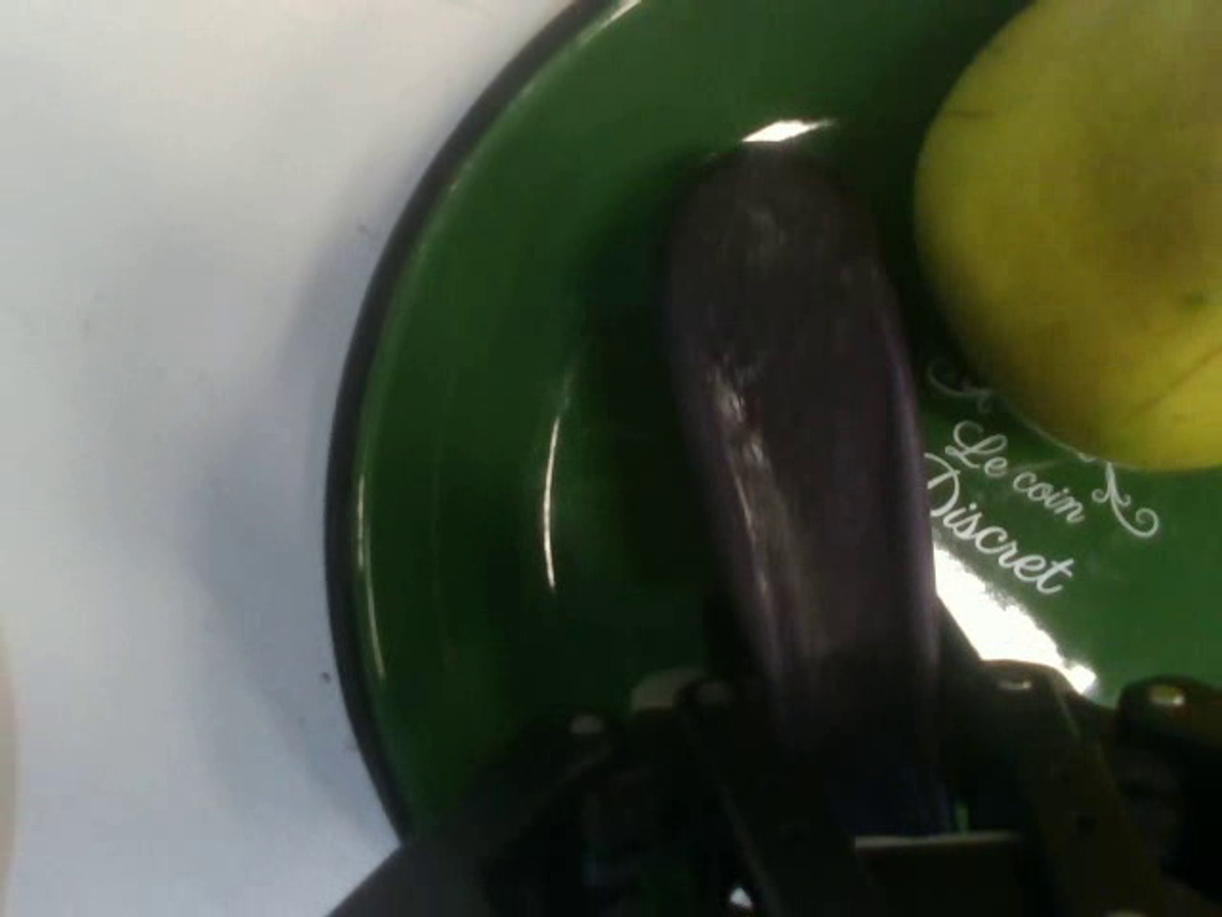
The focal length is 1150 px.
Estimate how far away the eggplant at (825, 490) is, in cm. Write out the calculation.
Real size ≈ 3.0 cm
Edge pixels: (709, 515), (922, 471)
Apparent size = √((922 - 709)² + (515 - 471)²) = 217 px
Distance = focal length × real size / apparent size = 1150 × 3.0 / 217 = 15.9 cm
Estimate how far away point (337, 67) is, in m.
0.209
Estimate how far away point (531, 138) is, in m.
0.192
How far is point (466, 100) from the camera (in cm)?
21.1
